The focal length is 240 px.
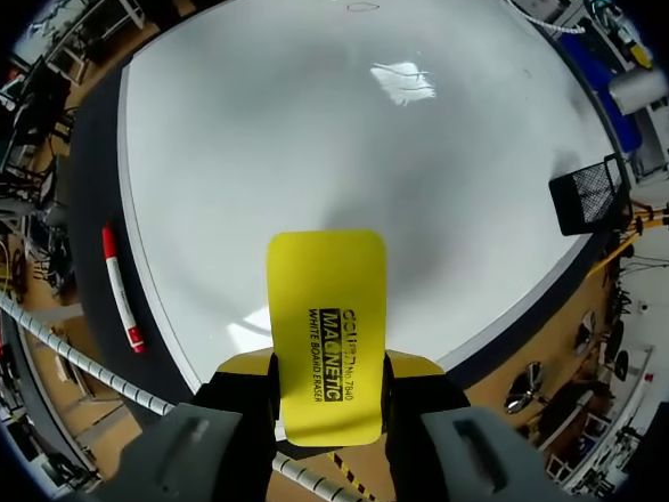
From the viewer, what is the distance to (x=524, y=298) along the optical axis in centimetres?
19.3

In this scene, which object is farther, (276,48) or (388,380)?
(276,48)

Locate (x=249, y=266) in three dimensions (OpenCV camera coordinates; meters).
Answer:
(-0.069, 0.013, 0.185)

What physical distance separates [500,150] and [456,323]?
18.7cm

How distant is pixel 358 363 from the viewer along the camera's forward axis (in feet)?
0.284

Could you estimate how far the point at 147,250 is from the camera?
0.598ft

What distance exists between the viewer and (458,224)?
0.192m

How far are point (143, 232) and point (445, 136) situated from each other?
31.1 cm

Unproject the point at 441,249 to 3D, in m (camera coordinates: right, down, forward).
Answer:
(0.091, -0.001, 0.191)

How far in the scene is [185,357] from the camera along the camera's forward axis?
0.592 ft

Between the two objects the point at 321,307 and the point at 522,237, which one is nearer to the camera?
the point at 321,307

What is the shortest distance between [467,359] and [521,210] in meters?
0.163

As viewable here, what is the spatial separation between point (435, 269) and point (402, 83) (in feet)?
0.614

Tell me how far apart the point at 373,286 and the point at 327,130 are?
157mm

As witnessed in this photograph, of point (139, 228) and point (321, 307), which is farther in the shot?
point (139, 228)

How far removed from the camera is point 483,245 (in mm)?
192

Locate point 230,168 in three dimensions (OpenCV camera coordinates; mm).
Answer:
(-90, -72, 188)

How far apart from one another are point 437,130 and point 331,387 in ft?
0.738

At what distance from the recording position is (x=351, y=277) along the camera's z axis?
0.090 m

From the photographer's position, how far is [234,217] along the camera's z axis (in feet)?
0.611

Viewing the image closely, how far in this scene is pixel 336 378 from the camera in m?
0.086
